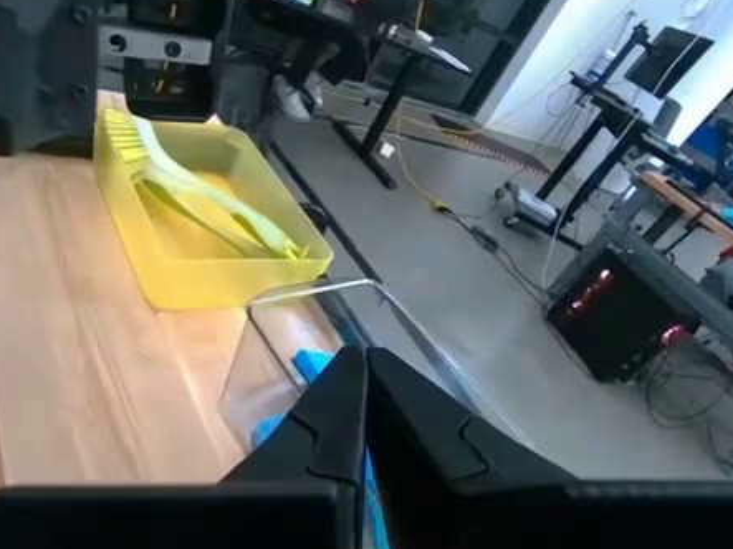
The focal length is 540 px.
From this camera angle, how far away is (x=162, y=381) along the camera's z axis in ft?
1.341

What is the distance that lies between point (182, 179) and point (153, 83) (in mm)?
351

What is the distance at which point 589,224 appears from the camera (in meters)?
3.782

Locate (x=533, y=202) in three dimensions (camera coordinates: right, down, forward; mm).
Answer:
(1129, -492, 3751)

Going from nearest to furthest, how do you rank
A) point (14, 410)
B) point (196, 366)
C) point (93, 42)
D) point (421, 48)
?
point (93, 42)
point (14, 410)
point (196, 366)
point (421, 48)

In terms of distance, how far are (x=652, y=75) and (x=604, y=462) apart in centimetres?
224.4

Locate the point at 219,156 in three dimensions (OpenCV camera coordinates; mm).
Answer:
(-189, -151, 669)

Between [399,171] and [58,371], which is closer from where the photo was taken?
[58,371]

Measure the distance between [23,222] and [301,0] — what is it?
6.940 feet

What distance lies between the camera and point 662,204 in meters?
2.978

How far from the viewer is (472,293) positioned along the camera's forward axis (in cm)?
272.9

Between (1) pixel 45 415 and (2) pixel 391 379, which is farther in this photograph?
(1) pixel 45 415

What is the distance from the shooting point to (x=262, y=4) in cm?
243.8

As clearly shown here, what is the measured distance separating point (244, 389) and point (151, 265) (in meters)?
0.135

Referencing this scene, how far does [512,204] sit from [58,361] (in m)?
3.932

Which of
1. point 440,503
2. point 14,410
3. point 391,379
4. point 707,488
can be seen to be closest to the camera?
point 707,488

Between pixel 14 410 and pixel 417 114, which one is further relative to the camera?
pixel 417 114

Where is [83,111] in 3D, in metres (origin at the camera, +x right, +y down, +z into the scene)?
(-0.097, -0.056, 0.174)

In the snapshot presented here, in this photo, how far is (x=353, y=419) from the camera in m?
0.073

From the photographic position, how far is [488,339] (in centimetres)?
244.3

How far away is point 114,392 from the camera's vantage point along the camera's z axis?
1.243 feet

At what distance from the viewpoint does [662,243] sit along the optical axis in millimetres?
3036

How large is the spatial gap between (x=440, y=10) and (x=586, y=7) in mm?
1282
